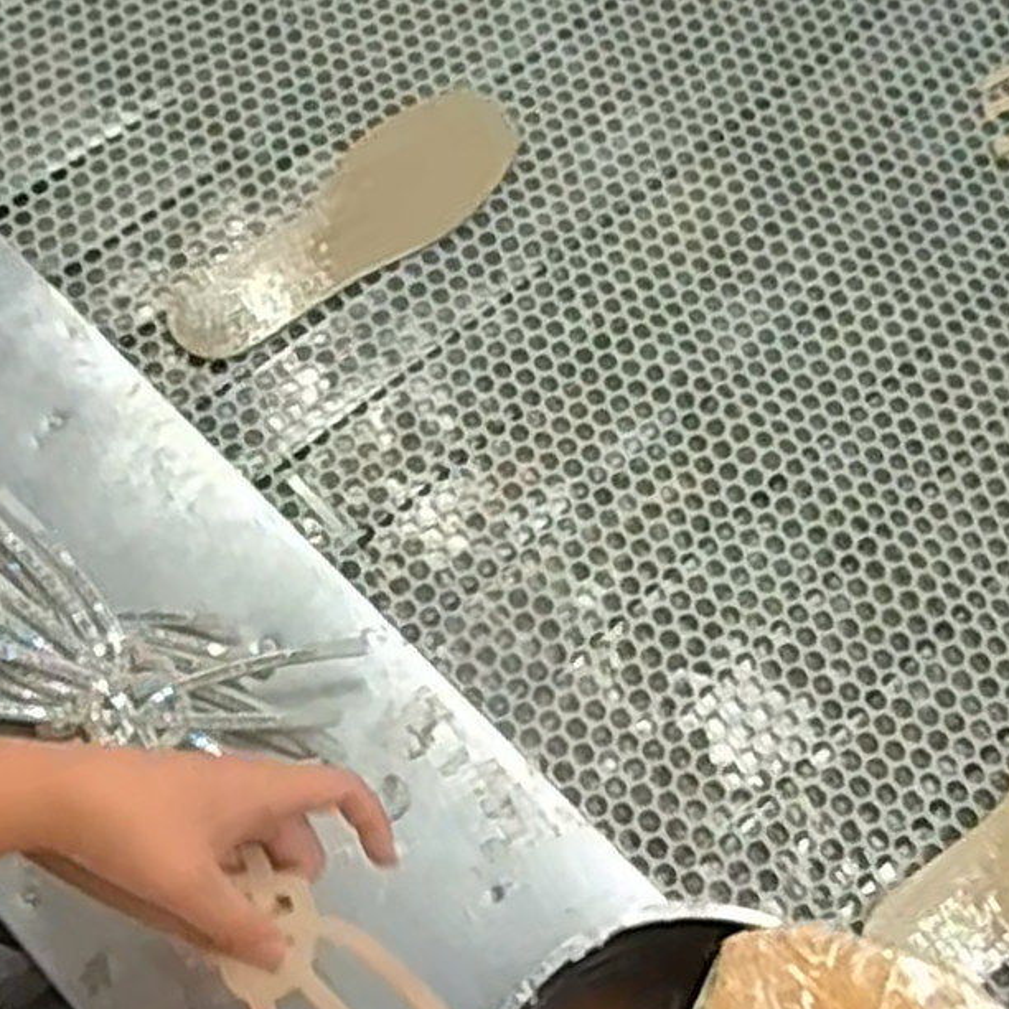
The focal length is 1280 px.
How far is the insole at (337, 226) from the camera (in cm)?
81.1
